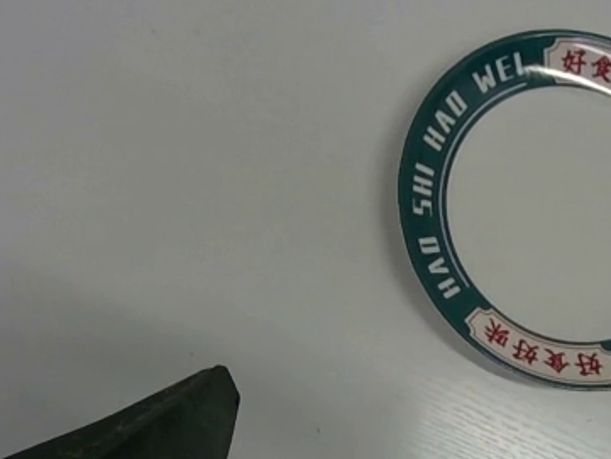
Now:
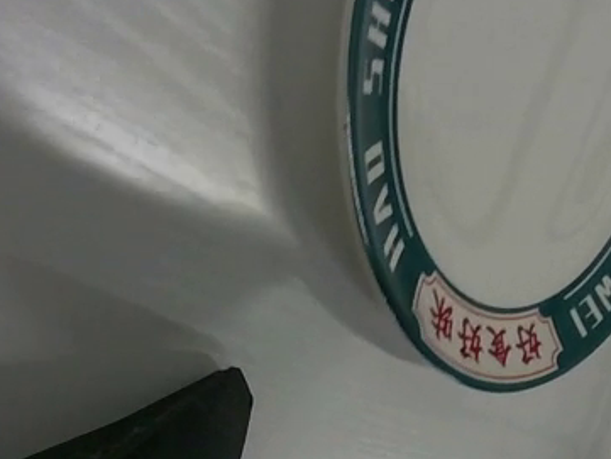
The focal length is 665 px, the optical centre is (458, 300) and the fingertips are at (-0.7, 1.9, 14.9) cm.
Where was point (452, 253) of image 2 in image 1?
[509, 301]
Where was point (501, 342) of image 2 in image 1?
[559, 360]
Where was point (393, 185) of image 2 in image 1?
[448, 258]
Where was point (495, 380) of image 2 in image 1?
[549, 377]
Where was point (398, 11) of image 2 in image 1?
[439, 176]
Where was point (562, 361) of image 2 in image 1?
out of view
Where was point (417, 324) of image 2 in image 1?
[468, 329]
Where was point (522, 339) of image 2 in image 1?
[582, 361]
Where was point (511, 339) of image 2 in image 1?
[570, 359]
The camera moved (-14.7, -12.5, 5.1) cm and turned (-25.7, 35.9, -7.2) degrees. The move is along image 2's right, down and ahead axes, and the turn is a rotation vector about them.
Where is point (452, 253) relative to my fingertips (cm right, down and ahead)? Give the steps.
Match in image 1: (509, 301)
Lens distortion: small
With the camera's turn undone = (509, 301) rotated by (25.7, -35.9, 7.2) degrees = (43, -85)
Shift in x = 43 - 452 = -409 px
Pixels from centre = 43 - 458 = -415 px
Depth = (focal length × move right - pixels from centre × move ahead) / shift = (665 × (-14.7) - (-415) × 5.1) / (-409) = (-9775.5 - (-2116.5)) / (-409) = -7659 / (-409) = 18.7 cm
Right of the camera = (x - centre x) × depth / focal length = (452 - 458) × 18.7 / 665 = -0.2 cm
Down from the camera = (y - centre y) × depth / focal length = (253 - 300) × 18.7 / 665 = -1.3 cm
Offset = (right, down, depth) - fingertips = (-0.2, -1.3, 18.7) - (-0.7, 1.9, 14.9) = (0.5, -3.2, 3.8) cm
Would closing now pinch that exact spot? no
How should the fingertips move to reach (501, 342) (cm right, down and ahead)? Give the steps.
Match in image 1: (559, 360)
Lens distortion: small
With the camera's turn undone = (559, 360) rotated by (25.7, -35.9, 7.2) degrees = (112, 12)
Shift in x = 112 - 501 = -389 px
Pixels from centre = 112 - 458 = -346 px
Depth = (focal length × move right - pixels from centre × move ahead) / shift = (665 × (-14.7) - (-346) × 5.1) / (-389) = (-9775.5 - (-1764.6)) / (-389) = -8010.9 / (-389) = 20.6 cm
Right of the camera = (x - centre x) × depth / focal length = (501 - 458) × 20.6 / 665 = 1.3 cm
Down from the camera = (y - centre y) × depth / focal length = (342 - 300) × 20.6 / 665 = 1.3 cm
Offset = (right, down, depth) - fingertips = (1.3, 1.3, 20.6) - (-0.7, 1.9, 14.9) = (2.0, -0.6, 5.7) cm
Would closing now pinch that exact spot? no
